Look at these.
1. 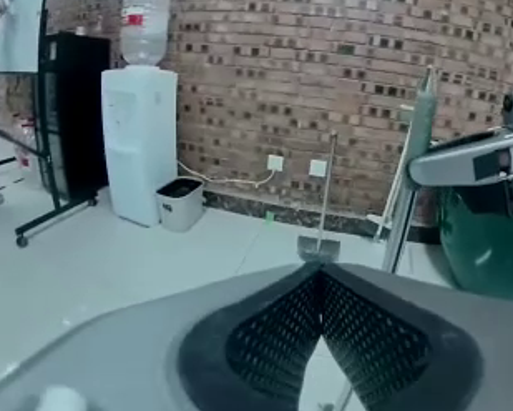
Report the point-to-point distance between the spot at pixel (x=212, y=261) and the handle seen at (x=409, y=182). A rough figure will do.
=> around 1.2 m
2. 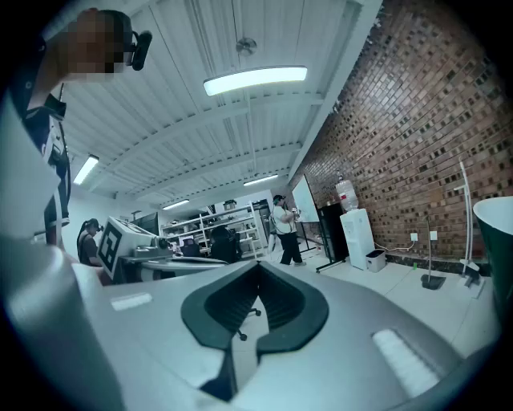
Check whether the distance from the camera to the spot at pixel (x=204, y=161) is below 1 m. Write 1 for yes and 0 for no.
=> 0
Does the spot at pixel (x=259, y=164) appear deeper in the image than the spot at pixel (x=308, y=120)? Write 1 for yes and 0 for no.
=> 1
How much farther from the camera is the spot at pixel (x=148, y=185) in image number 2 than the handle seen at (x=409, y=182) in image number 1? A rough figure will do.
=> 2.7 m
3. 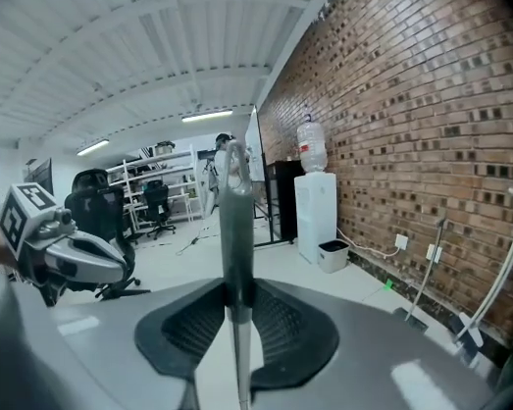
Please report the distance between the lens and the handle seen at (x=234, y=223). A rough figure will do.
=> around 0.1 m
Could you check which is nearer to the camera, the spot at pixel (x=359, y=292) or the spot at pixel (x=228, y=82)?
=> the spot at pixel (x=359, y=292)
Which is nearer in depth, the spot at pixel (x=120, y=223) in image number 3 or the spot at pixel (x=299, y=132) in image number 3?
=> the spot at pixel (x=120, y=223) in image number 3
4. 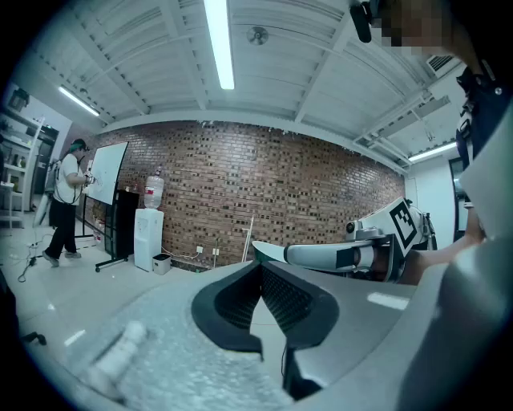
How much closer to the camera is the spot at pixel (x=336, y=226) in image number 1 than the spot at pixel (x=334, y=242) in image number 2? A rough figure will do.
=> 0.4 m
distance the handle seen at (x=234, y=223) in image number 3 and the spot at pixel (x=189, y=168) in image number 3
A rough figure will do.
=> around 4.1 m
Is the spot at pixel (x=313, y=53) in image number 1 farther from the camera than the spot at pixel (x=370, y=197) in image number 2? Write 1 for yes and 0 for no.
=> 0
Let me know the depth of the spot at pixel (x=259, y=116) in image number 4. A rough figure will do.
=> around 1.8 m
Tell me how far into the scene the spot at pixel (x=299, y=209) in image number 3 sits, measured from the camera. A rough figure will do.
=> around 1.5 m
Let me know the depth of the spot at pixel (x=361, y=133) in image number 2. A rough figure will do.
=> around 1.2 m
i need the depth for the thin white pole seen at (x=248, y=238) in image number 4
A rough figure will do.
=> around 1.6 m
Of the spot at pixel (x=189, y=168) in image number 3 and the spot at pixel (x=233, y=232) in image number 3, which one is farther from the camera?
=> the spot at pixel (x=189, y=168) in image number 3
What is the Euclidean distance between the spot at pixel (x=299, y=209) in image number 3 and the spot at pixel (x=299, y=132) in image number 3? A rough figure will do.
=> around 0.7 m
